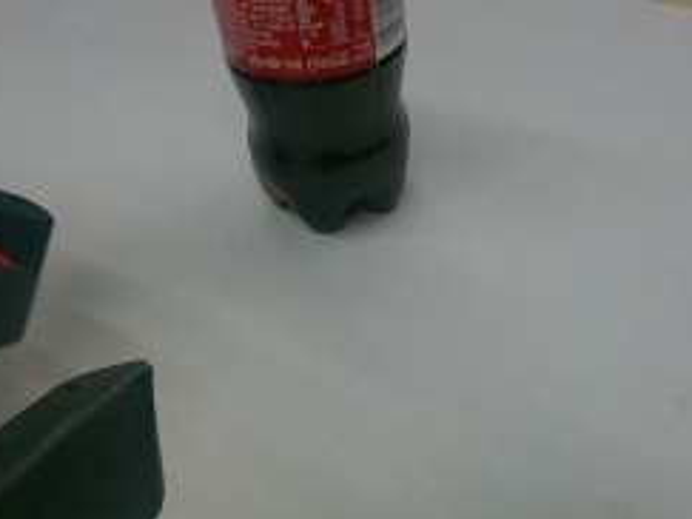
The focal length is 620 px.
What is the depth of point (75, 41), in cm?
39.5
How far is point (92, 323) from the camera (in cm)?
23.0
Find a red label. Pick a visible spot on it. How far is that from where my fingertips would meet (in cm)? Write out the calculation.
Where the fingertips would meet: at (449, 377), depth ≈ 11.2 cm
Red label: at (294, 38), depth ≈ 19.1 cm
Forward = object depth - fingertip depth = 19.1 - 11.2 = 7.9 cm
Right of the fingertips ≈ -4.2 cm
Down from the fingertips ≈ -10.0 cm
Distance = √(forward² + right² + down²) = √(7.9² + (-4.2)² + (-10.0)²) = 13.4 cm
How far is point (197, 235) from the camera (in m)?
0.260
